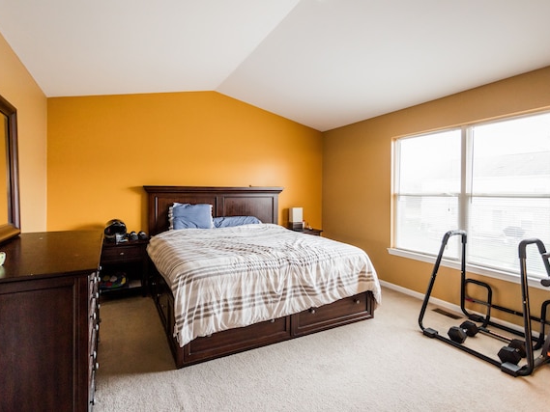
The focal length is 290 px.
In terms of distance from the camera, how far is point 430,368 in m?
2.28

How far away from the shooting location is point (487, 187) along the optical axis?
3.16 meters

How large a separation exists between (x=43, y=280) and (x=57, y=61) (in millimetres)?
2490

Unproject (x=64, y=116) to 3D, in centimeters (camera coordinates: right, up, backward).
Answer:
(-264, 113, -357)

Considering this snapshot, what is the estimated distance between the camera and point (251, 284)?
93.0 inches

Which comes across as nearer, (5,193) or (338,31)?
(5,193)

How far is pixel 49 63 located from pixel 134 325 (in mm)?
2655

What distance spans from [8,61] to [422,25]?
10.8 ft

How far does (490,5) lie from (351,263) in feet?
7.39

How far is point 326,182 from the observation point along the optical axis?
17.4 feet

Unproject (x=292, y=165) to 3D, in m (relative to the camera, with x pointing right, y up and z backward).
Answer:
(0.30, 0.71, -5.10)

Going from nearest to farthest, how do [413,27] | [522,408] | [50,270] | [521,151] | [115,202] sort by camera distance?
[50,270] → [522,408] → [413,27] → [521,151] → [115,202]

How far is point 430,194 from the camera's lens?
3.70 m

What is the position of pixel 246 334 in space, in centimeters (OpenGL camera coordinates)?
(-24, -108, -243)

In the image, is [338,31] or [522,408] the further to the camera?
[338,31]

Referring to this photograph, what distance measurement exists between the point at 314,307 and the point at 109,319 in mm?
2122

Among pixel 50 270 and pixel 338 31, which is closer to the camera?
pixel 50 270

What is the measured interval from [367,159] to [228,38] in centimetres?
265

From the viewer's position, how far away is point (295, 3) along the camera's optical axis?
230 cm

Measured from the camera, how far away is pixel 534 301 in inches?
109

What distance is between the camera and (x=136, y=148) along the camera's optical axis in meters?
3.97

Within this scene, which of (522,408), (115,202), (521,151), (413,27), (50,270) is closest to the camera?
(50,270)

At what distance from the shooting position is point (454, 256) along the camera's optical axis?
347 cm
